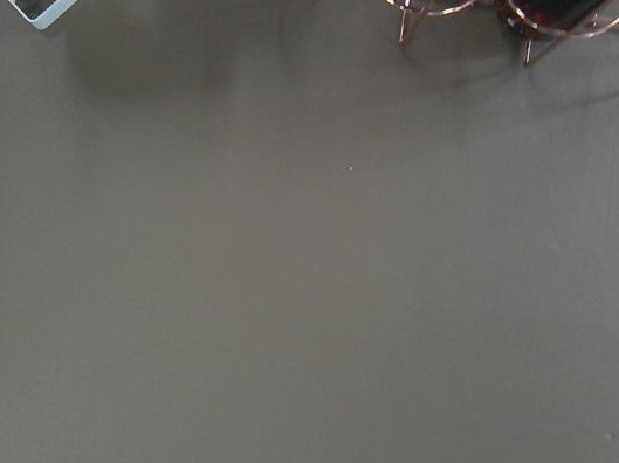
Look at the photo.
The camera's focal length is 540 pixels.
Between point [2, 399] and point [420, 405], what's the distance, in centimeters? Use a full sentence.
The straight-line distance between point [2, 399] and point [420, 405] is 28.7 centimetres.
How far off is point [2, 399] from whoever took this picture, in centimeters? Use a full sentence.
Along the camera's viewing axis, point [2, 399] is 36.7 centimetres out.
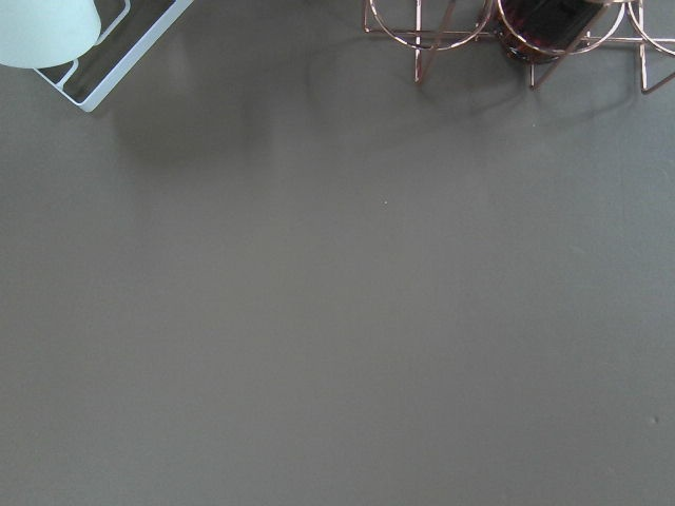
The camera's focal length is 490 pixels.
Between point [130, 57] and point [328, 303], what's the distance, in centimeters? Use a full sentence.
The straight-line distance between point [130, 57] and point [328, 303] is 24.6 centimetres.
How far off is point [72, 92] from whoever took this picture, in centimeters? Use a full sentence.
Along the camera's viewing axis, point [72, 92] is 37.5 centimetres out.
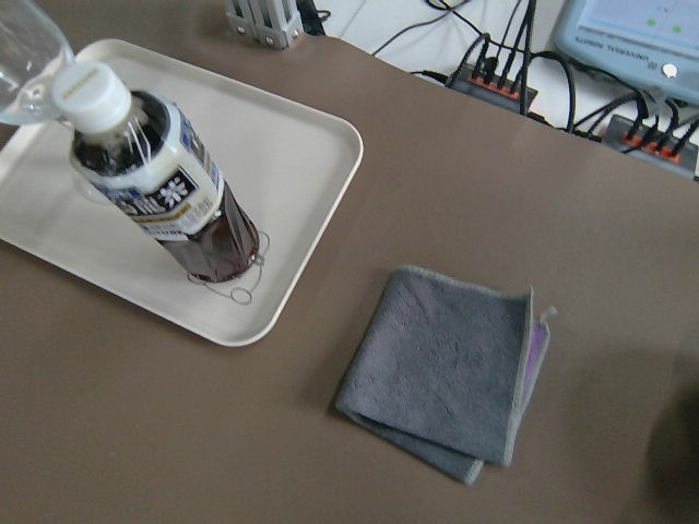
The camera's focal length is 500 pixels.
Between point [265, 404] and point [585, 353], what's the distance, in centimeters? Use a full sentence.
The straight-line distance between point [265, 404] and point [585, 353] is 24.6 centimetres.
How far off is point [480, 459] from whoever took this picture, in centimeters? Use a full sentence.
Along the camera's viewing axis, point [480, 459] is 35.2 centimetres out.
